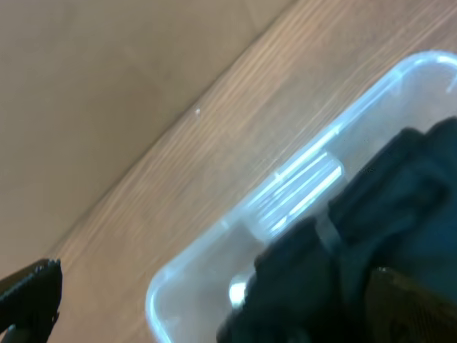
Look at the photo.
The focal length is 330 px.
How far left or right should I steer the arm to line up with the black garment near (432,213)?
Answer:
13.6 centimeters right.
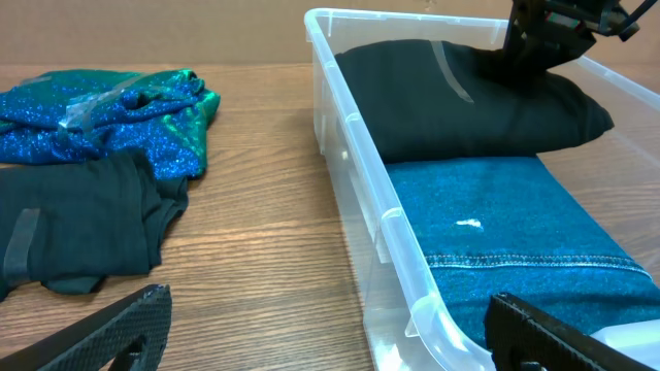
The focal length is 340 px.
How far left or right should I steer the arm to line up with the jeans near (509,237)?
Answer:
13.3 centimeters right.
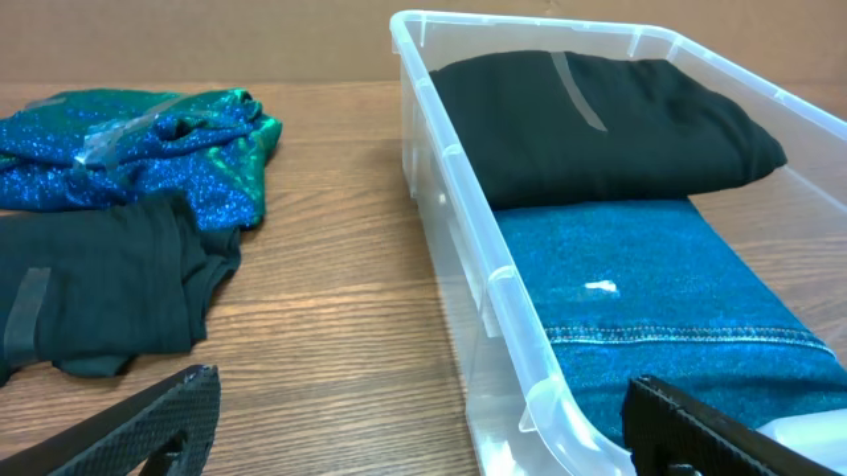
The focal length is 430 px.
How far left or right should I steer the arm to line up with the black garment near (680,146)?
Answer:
17.9 centimeters right.
